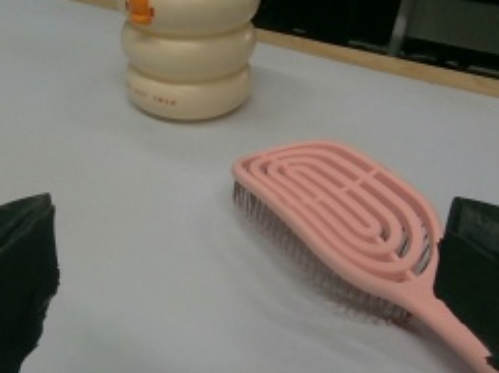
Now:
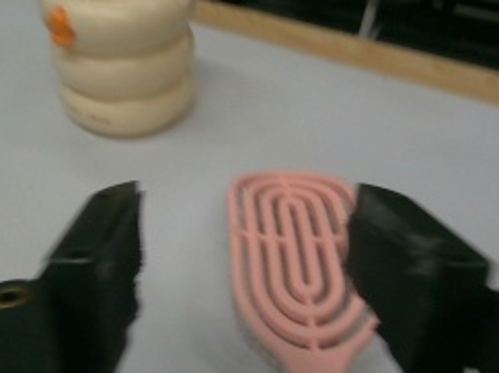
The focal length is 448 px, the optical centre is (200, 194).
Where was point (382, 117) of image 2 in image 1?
[434, 114]
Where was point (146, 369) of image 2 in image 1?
[226, 313]
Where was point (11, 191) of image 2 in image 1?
[78, 162]
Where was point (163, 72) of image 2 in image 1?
[228, 58]
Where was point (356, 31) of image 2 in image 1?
hidden
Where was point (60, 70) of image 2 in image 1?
[130, 54]
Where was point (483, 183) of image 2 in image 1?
out of view
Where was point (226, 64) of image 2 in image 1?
[276, 70]
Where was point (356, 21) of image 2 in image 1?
hidden
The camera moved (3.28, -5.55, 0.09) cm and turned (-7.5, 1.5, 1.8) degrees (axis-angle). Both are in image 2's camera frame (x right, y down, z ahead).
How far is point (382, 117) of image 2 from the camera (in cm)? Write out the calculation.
Same point in image 1: (434, 114)
Lens distortion: small
With the camera's turn undone = (434, 114) rotated by (7.5, -1.5, -1.8) degrees = (423, 46)
Parallax in y = 46 - 117 = -71 px
Pixels from centre = 46 - 194 = -148 px
Depth = (focal length × move down - pixels from centre × move ahead) / parallax = (448 × (-5.55) - (-148) × 0.09) / (-71) = (-2486.4 - (-13.32)) / (-71) = -2473.08 / (-71) = 34.8 cm
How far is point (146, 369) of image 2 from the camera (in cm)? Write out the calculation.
Same point in image 1: (226, 313)
Lens distortion: small
With the camera's turn undone = (226, 313) rotated by (7.5, -1.5, -1.8) degrees = (216, 251)
Parallax in y = 251 - 369 = -118 px
Pixels from centre = 251 - 194 = 57 px
Depth = (focal length × move down - pixels from centre × move ahead) / parallax = (448 × (-5.55) - 57 × 0.09) / (-118) = (-2486.4 - 5.13) / (-118) = -2491.53 / (-118) = 21.1 cm
